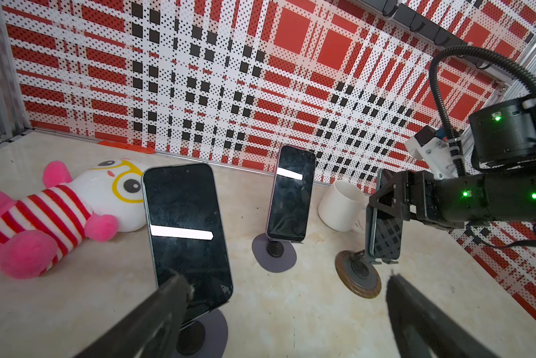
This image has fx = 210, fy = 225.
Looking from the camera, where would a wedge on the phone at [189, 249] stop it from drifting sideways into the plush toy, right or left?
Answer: left
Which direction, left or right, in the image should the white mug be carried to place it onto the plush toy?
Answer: left
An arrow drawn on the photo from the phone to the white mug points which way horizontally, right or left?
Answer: right
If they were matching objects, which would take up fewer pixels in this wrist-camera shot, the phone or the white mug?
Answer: the white mug
